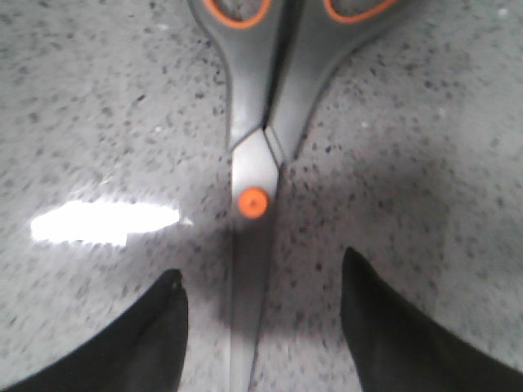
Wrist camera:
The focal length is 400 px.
How far off is the scissors from the fingertips in each gripper direction? Answer in a sentence.
For the tool tip to get to the scissors, move it 0.004 metres right, 0.065 metres up and 0.039 metres forward.
